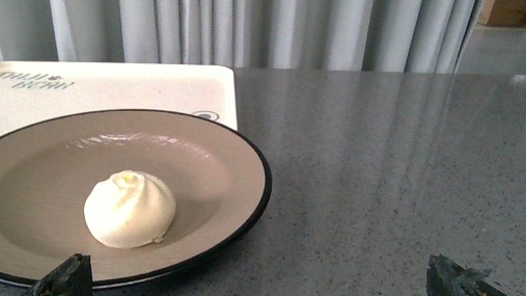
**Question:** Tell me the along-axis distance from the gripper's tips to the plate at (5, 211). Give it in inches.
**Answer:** 6.0 in

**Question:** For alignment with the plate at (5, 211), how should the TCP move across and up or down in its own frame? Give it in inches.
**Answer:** left 6.0 in; down 3.6 in

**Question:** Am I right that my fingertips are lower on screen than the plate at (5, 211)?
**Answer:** yes

